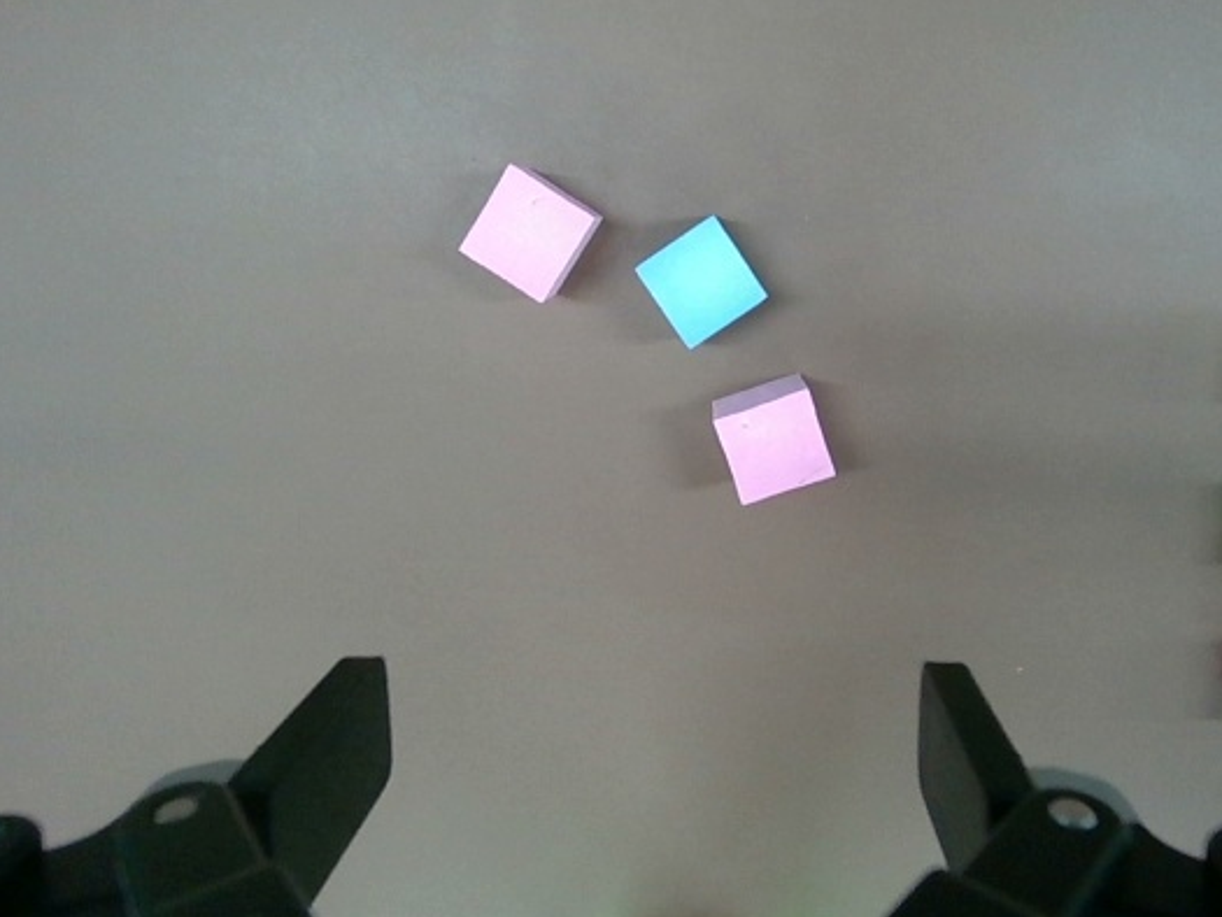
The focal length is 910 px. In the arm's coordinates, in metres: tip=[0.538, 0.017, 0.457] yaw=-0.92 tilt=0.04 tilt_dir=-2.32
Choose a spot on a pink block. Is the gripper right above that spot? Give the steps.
Pink block: pixel (529, 236)
Where the gripper would land: (691, 376)
Error right in the image ~ -0.095 m
Error up in the image ~ 0.096 m
Image right, in the arm's axes = (cos(yaw), sin(yaw)) = (cos(-0.92), sin(-0.92)) = (0.606, -0.796)
Image up, in the arm's axes = (-sin(yaw), cos(yaw)) = (0.796, 0.606)
Move = error right * image right + error up * image up = -0.095 * (0.606, -0.796) + 0.096 * (0.796, 0.606) = (0.019, 0.134) m
New position = tip + move = (0.538, 0.017) + (0.019, 0.134) = (0.557, 0.151) m
Distance to move = sqrt(0.019**2 + 0.134**2) = 0.135 m
Lined up (within 0.02 m)? 0.135 >= 0.02, so no
